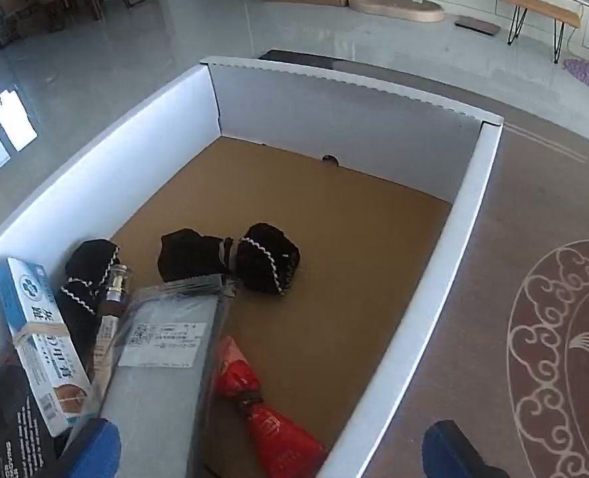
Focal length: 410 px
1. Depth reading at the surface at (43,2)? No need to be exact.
3240 mm from the camera.
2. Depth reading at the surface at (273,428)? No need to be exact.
229 mm from the camera.
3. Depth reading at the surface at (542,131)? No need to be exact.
481 mm from the camera.
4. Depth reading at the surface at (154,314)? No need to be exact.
278 mm from the camera.
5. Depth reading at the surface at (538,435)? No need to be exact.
230 mm from the camera.
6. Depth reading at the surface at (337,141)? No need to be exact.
416 mm from the camera.
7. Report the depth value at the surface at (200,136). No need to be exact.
Estimated at 453 mm.
